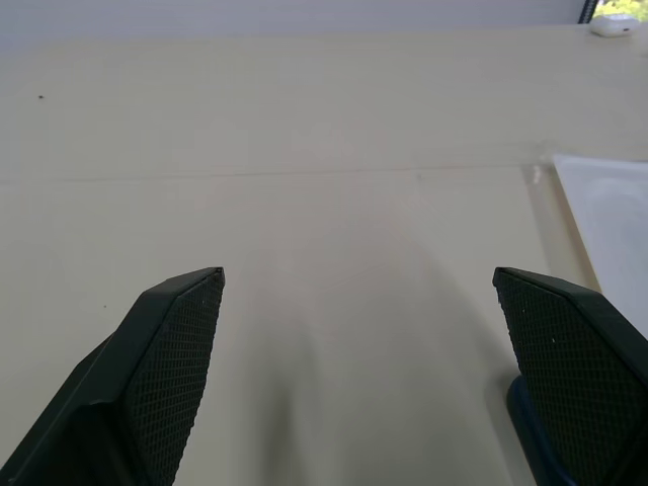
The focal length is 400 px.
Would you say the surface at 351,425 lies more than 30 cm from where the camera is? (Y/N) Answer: N
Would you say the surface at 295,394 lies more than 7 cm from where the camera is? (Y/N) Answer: Y
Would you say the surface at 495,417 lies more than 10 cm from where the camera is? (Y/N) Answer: Y
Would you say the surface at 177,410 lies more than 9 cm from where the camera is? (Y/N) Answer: N
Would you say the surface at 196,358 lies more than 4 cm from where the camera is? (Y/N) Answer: Y
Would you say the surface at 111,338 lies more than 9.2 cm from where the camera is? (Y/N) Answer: N
